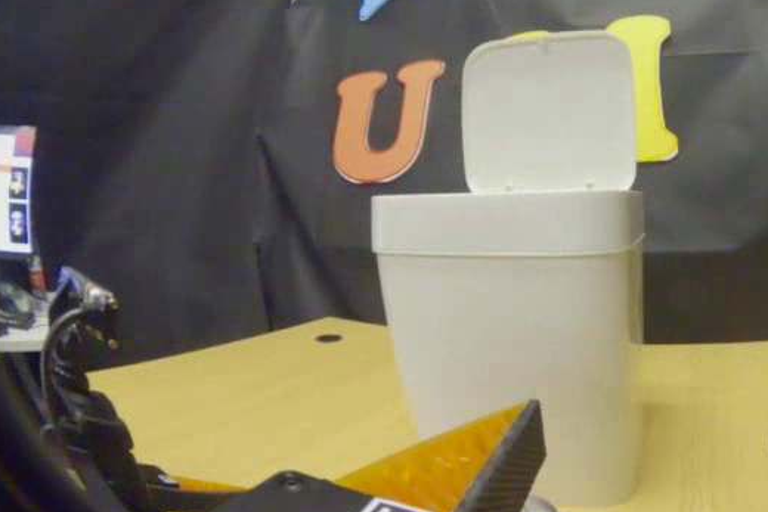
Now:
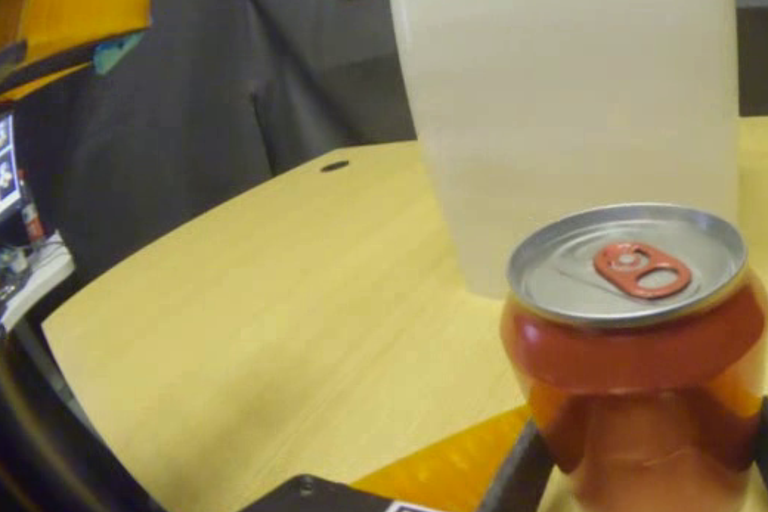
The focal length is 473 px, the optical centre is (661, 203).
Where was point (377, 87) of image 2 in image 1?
[370, 272]
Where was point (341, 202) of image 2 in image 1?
[332, 383]
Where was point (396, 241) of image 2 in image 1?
[383, 440]
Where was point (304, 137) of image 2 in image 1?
[302, 299]
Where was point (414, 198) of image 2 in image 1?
[397, 399]
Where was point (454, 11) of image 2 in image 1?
[428, 326]
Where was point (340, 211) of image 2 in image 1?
[334, 395]
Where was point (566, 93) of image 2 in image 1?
[507, 396]
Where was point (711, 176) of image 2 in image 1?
[612, 452]
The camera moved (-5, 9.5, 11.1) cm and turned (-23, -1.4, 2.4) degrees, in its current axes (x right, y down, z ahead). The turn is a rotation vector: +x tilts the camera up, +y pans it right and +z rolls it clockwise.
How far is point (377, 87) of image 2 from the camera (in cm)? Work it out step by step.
In image 1: (370, 272)
Lens distortion: too large to triangulate
Depth by eye ≈ 78.7 cm
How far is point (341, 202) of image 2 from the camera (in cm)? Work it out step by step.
In image 1: (332, 383)
Lens distortion: too large to triangulate
Depth by eye ≈ 50.3 cm
